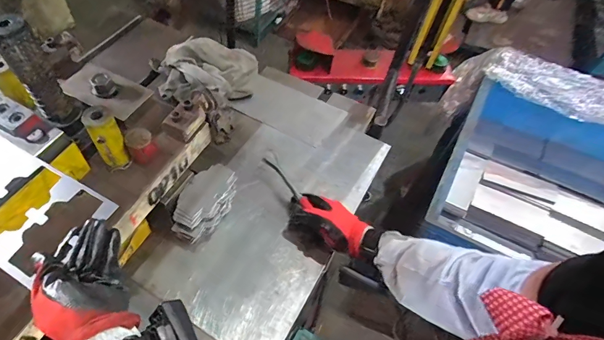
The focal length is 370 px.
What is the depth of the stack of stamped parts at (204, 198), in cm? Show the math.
Edge pixels: (227, 167), (180, 237)
Actual size ≈ 14.7 cm
Apparent size = √((227 − 180)² + (237 − 167)²) = 84 px
Distance = focal length × actual size ÷ apparent size = 370 × 14.7 ÷ 84 = 64.8 cm
